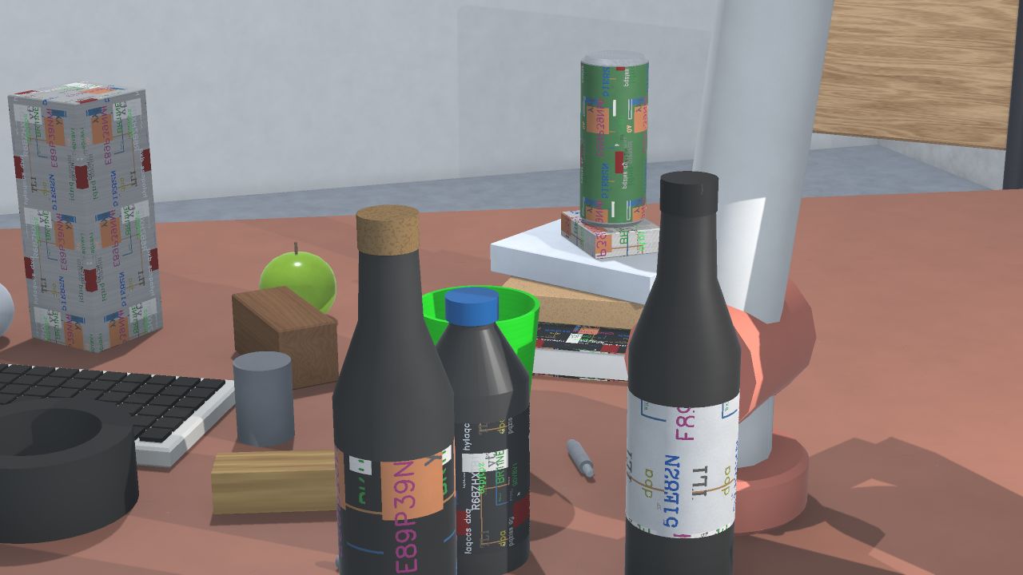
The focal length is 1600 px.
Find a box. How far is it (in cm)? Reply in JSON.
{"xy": [86, 213], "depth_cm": 122.5}
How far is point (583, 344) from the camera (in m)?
1.203
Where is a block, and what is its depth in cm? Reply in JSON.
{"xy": [273, 481], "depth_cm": 97.4}
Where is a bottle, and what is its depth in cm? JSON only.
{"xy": [683, 398], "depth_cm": 83.1}
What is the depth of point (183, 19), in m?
4.260
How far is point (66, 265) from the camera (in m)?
1.250
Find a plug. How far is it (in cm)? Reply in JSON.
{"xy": [580, 458], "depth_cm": 103.5}
